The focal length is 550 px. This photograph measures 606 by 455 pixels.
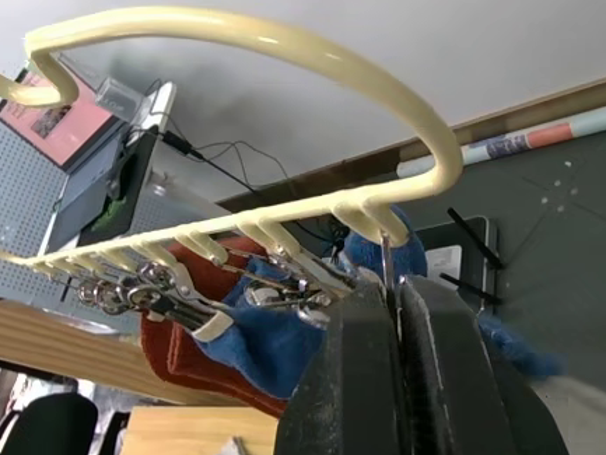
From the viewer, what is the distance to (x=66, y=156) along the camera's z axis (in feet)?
4.699

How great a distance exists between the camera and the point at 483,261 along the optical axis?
1111mm

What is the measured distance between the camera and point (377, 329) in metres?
0.075

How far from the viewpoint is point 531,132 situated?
3.875 ft

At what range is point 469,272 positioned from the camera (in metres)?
1.076

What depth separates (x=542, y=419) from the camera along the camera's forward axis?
6.4cm

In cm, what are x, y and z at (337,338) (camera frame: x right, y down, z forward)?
(0.5, 1.5, 7.5)

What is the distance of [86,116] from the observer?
4.324 ft

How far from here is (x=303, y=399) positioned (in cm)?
7.0

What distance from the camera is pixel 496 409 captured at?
0.062m

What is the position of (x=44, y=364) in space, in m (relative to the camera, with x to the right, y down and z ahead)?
(-0.248, 0.132, 0.539)
